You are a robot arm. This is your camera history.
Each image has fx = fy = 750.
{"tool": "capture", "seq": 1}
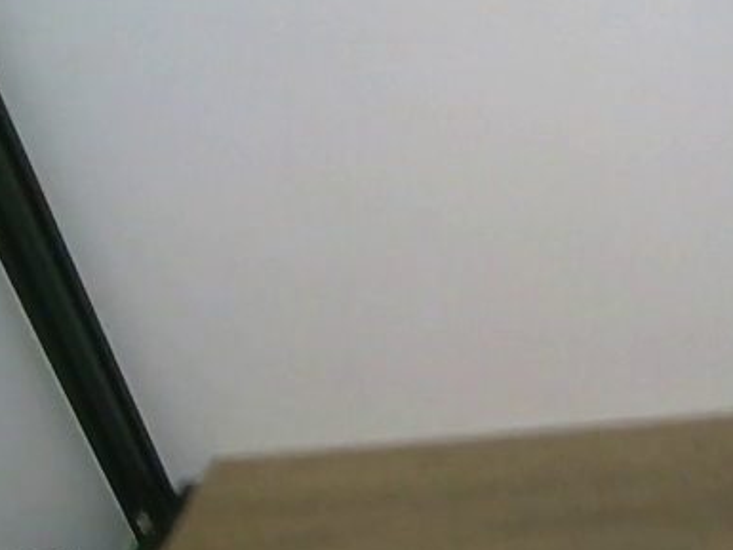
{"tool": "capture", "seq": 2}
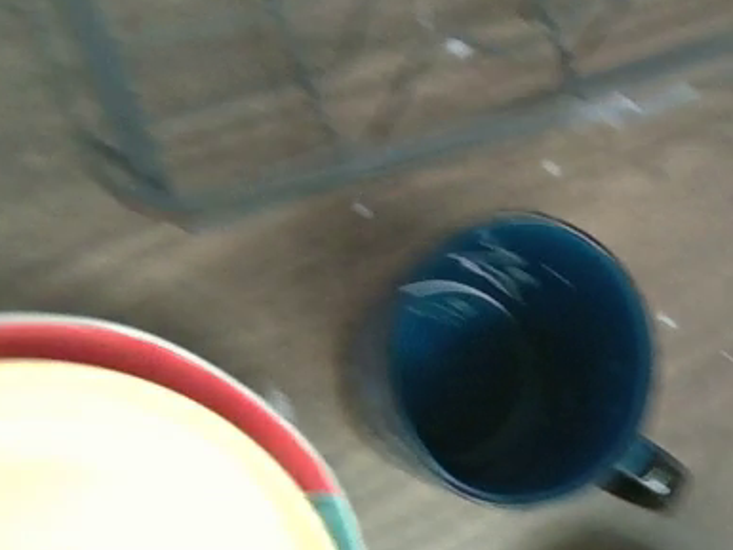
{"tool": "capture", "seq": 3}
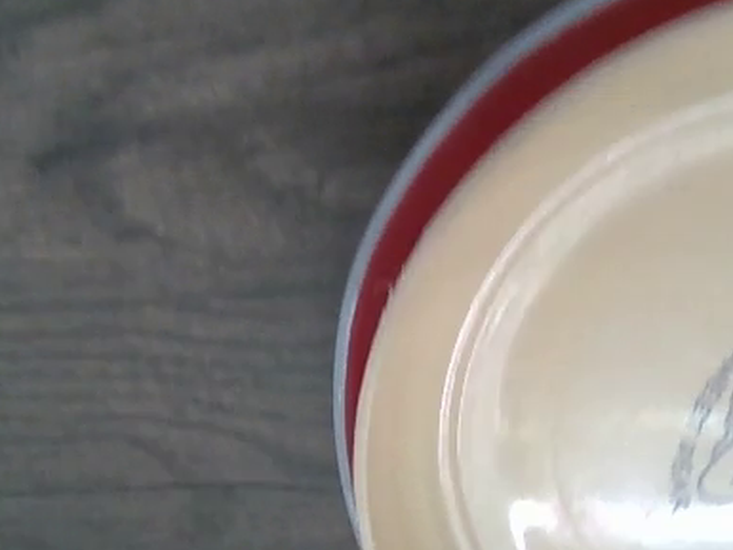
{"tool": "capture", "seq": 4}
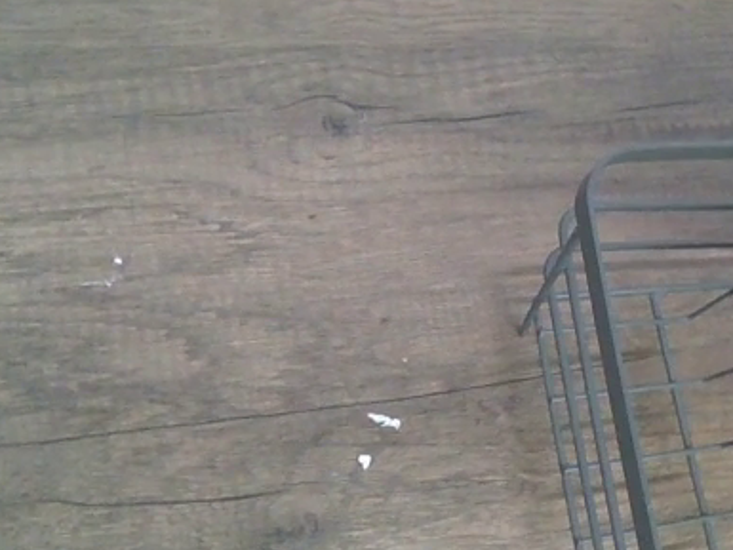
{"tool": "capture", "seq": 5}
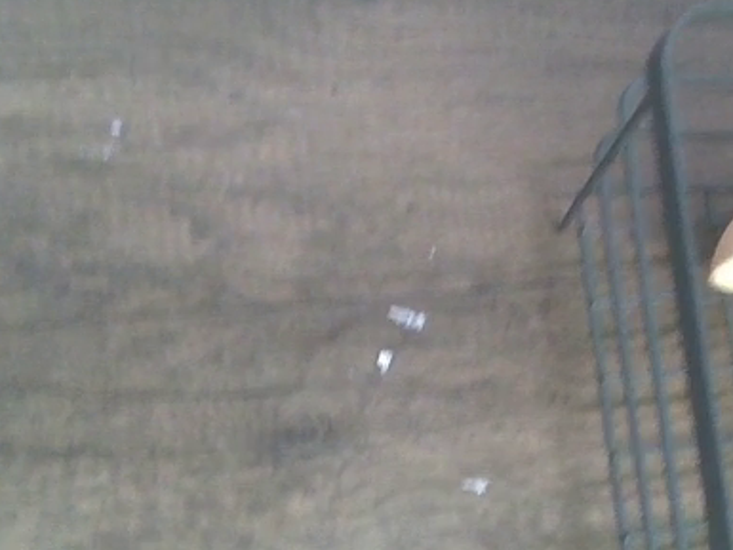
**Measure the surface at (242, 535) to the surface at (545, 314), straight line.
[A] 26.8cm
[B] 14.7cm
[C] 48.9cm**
B

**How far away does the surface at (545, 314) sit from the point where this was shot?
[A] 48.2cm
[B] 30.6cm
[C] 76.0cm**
B

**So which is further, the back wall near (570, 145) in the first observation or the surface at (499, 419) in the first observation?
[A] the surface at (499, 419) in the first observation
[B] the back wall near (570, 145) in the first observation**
A

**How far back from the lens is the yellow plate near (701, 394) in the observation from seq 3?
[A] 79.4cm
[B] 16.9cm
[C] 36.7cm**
B

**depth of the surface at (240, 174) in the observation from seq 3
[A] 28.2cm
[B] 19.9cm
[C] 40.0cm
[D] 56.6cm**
B

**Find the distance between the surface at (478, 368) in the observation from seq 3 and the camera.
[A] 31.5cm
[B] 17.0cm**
B

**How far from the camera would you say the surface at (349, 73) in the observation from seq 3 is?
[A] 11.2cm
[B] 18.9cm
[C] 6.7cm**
B

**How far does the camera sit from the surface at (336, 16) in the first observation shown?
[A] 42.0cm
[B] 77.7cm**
A

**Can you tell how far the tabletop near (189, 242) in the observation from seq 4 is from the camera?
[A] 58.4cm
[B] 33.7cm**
B

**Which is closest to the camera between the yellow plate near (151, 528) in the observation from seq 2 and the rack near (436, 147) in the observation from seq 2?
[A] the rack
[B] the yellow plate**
B

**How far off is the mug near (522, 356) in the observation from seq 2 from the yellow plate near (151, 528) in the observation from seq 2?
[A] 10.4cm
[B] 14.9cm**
B

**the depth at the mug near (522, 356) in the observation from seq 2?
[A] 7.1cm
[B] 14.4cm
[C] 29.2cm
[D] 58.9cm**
C

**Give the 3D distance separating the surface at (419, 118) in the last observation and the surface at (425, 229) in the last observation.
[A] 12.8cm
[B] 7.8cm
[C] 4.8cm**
C

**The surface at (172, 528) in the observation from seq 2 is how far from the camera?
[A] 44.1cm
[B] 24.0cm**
B

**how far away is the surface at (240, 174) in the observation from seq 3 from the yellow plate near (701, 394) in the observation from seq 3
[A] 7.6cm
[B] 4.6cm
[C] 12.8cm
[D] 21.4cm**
C

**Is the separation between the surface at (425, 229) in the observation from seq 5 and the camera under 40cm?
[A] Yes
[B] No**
A

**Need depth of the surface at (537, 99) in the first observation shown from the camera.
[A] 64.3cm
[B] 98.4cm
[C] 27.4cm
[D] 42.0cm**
D

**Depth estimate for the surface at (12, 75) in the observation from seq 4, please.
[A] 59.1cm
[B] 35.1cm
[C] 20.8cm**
B

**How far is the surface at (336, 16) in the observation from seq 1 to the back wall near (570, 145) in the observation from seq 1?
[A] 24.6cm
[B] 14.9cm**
B

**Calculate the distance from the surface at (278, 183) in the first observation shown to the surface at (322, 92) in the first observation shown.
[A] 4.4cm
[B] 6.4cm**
B

